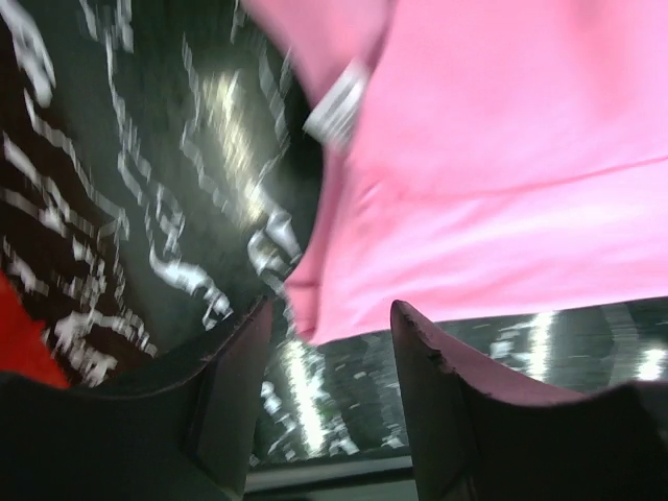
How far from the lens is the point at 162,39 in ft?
0.56

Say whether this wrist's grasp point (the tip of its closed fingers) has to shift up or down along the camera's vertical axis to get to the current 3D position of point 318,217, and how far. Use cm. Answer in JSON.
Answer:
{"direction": "up", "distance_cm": 3.8}

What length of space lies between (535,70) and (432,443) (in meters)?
0.16

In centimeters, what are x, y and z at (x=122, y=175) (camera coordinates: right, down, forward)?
(-10.4, -3.8, 19.7)

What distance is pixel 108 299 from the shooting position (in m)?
0.23

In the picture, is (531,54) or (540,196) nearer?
(531,54)

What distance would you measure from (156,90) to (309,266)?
0.364 ft

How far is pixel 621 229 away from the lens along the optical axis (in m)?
0.22

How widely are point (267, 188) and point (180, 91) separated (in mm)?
58

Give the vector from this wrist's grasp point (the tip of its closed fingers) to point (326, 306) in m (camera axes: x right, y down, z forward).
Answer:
(-0.003, 0.009, 0.071)

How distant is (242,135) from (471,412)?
0.534 feet

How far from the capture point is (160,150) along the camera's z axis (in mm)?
192

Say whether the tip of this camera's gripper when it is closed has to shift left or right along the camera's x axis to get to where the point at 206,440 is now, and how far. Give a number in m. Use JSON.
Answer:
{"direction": "left", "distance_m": 0.023}

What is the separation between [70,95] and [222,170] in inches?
2.84

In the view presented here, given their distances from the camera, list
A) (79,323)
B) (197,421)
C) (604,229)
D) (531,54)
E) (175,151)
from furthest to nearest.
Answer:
1. (79,323)
2. (604,229)
3. (175,151)
4. (531,54)
5. (197,421)

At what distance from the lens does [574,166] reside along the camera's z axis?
197mm

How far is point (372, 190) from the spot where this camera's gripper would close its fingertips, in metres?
0.07

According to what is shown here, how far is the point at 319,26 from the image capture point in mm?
166

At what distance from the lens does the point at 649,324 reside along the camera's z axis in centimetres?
25.9

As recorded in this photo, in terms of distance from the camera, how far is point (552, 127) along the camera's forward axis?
18.7 centimetres

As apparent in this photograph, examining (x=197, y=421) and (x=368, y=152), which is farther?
(x=368, y=152)

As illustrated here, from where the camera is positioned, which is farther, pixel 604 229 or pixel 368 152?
pixel 604 229

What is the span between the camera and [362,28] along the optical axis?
0.17m

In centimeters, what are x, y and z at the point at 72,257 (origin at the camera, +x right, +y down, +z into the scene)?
(-14.2, 0.2, 21.8)

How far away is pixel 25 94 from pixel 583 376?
0.36 metres

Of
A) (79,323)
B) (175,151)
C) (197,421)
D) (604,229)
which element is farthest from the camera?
(79,323)

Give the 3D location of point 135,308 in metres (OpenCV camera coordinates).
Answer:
(-0.117, 0.032, 0.236)
